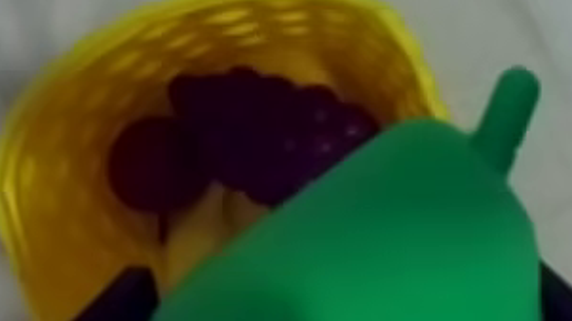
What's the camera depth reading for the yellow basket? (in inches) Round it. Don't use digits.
Twelve inches
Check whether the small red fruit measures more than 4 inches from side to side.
No
